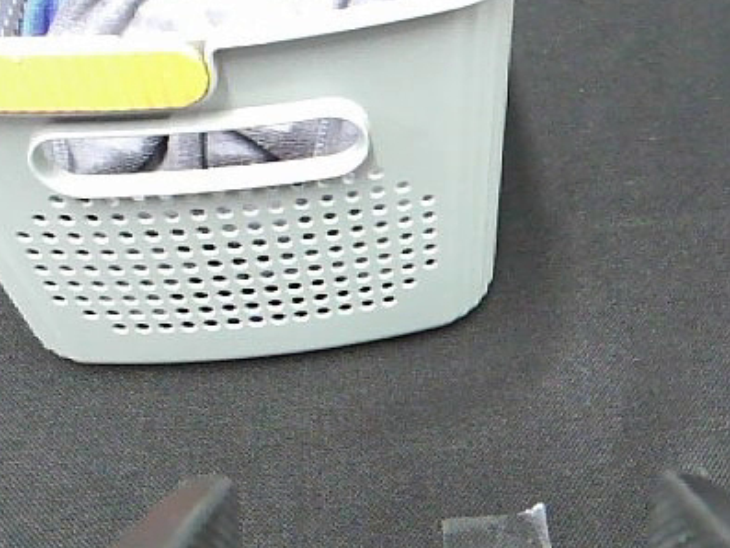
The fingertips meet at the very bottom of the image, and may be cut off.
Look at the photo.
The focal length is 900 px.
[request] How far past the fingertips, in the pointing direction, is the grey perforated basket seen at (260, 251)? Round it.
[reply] Something like 25 centimeters.
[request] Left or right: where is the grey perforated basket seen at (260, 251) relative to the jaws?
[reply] Left, no doubt.
